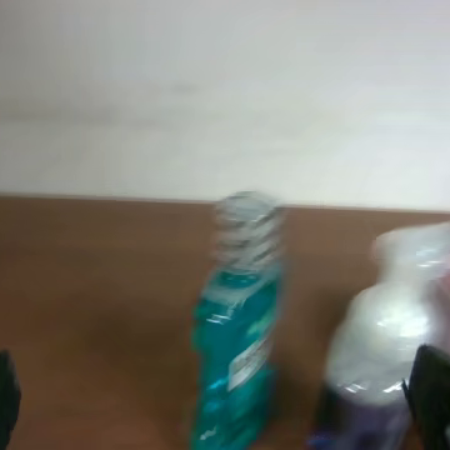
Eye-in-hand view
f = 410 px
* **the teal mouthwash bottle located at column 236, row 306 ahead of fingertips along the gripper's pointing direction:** 10 centimeters
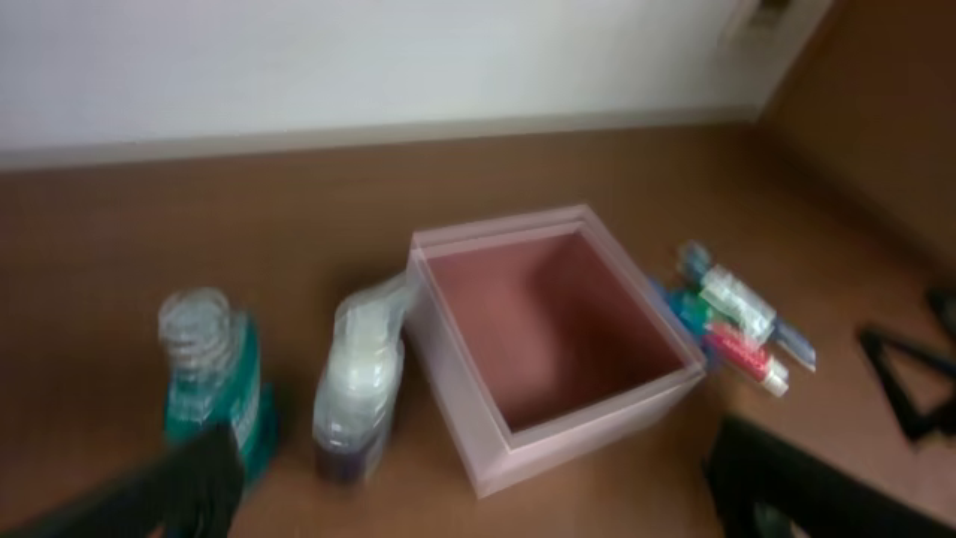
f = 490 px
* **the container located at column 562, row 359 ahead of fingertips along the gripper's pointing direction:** 32 centimeters
